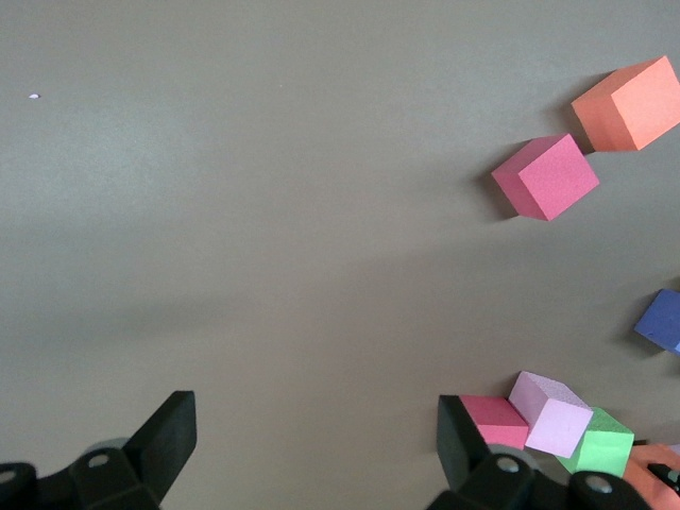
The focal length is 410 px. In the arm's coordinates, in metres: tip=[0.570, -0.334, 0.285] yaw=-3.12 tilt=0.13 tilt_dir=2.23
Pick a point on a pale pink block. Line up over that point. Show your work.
Pale pink block: at (558, 417)
Going straight down, the gripper lands at: (312, 265)
Gap right in the image ≈ 0.263 m
Gap up in the image ≈ -0.170 m
Image right, in the arm's axes = (cos(yaw), sin(yaw)) = (cos(-3.12), sin(-3.12)) = (-1.000, -0.022)
Image up, in the arm's axes = (-sin(yaw), cos(yaw)) = (0.022, -1.000)
Move = gap right * image right + gap up * image up = 0.263 * (-1.000, -0.022) + (-0.170) * (0.022, -1.000) = (-0.267, 0.164) m
New position = tip + move = (0.570, -0.334) + (-0.267, 0.164) = (0.303, -0.170) m
Distance to move = sqrt((-0.267)^2 + 0.164^2) = 0.313 m
Lined up to begin with (within 0.02 m)? 0.313 >= 0.02, so no
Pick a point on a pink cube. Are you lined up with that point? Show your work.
Pink cube: at (502, 425)
Going straight down, the gripper lands at: (312, 265)
Gap right in the image ≈ 0.200 m
Gap up in the image ≈ -0.176 m
Image right, in the arm's axes = (cos(yaw), sin(yaw)) = (cos(-3.12), sin(-3.12)) = (-1.000, -0.022)
Image up, in the arm's axes = (-sin(yaw), cos(yaw)) = (0.022, -1.000)
Move = gap right * image right + gap up * image up = 0.200 * (-1.000, -0.022) + (-0.176) * (0.022, -1.000) = (-0.204, 0.172) m
New position = tip + move = (0.570, -0.334) + (-0.204, 0.172) = (0.366, -0.162) m
Distance to move = sqrt((-0.204)^2 + 0.172^2) = 0.267 m
Lined up (within 0.02 m)? 0.267 >= 0.02, so no
